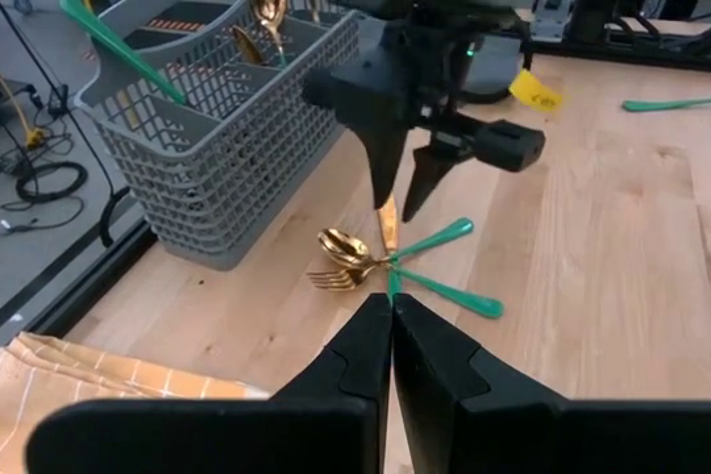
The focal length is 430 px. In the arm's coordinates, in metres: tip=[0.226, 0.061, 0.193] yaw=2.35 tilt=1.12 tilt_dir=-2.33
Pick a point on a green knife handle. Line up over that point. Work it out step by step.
Green knife handle: at (461, 228)
Going straight down, the gripper lands: below the picture
Gap right in the picture ≈ 0.078 m
Gap up in the picture ≈ 0.237 m
Picture right, in the arm's axes = (cos(yaw), sin(yaw)) = (cos(2.35), sin(2.35)) = (-0.703, 0.711)
Picture up, in the arm's axes = (-sin(yaw), cos(yaw)) = (-0.711, -0.703)
Move = gap right × picture right + gap up × picture up = 0.078 × (-0.703, 0.711) + 0.237 × (-0.711, -0.703) = (-0.223, -0.111) m
Target = tip + move = (0.226, 0.061) + (-0.223, -0.111) = (0.003, -0.050) m
Distance to move = √((-0.223)² + (-0.111)²) = 0.249 m
Lined up before moving (within 0.02 m)? 0.249 ≥ 0.02, so no
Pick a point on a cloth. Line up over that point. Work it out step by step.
Cloth: at (45, 374)
Going straight down, the gripper lands: below the picture
Gap right in the picture ≈ -0.233 m
Gap up in the picture ≈ 0.073 m
Picture right, in the arm's axes = (cos(yaw), sin(yaw)) = (cos(2.35), sin(2.35)) = (-0.703, 0.711)
Picture up, in the arm's axes = (-sin(yaw), cos(yaw)) = (-0.711, -0.703)
Move = gap right × picture right + gap up × picture up = -0.233 × (-0.703, 0.711) + 0.073 × (-0.711, -0.703) = (0.112, -0.217) m
Target = tip + move = (0.226, 0.061) + (0.112, -0.217) = (0.338, -0.156) m
Distance to move = √(0.112² + (-0.217)²) = 0.244 m
Lined up before moving (within 0.02 m)? 0.244 ≥ 0.02, so no
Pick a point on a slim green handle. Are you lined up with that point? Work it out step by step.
Slim green handle: at (487, 307)
Going straight down, the gripper lands: below the picture
Gap right in the picture ≈ 0.084 m
Gap up in the picture ≈ 0.143 m
Picture right, in the arm's axes = (cos(yaw), sin(yaw)) = (cos(2.35), sin(2.35)) = (-0.703, 0.711)
Picture up, in the arm's axes = (-sin(yaw), cos(yaw)) = (-0.711, -0.703)
Move = gap right × picture right + gap up × picture up = 0.084 × (-0.703, 0.711) + 0.143 × (-0.711, -0.703) = (-0.161, -0.041) m
Target = tip + move = (0.226, 0.061) + (-0.161, -0.041) = (0.065, 0.020) m
Distance to move = √((-0.161)² + (-0.041)²) = 0.166 m
Lined up (within 0.02 m)? 0.166 ≥ 0.02, so no
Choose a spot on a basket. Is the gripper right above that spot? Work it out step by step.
Basket: at (215, 158)
Going straight down, the gripper lands: below the picture
Gap right in the picture ≈ -0.131 m
Gap up in the picture ≈ 0.223 m
Picture right, in the arm's axes = (cos(yaw), sin(yaw)) = (cos(2.35), sin(2.35)) = (-0.703, 0.711)
Picture up, in the arm's axes = (-sin(yaw), cos(yaw)) = (-0.711, -0.703)
Move = gap right × picture right + gap up × picture up = -0.131 × (-0.703, 0.711) + 0.223 × (-0.711, -0.703) = (-0.066, -0.250) m
Target = tip + move = (0.226, 0.061) + (-0.066, -0.250) = (0.160, -0.189) m
Distance to move = √((-0.066)² + (-0.250)²) = 0.259 m
Lined up (within 0.02 m)? 0.259 ≥ 0.02, so no
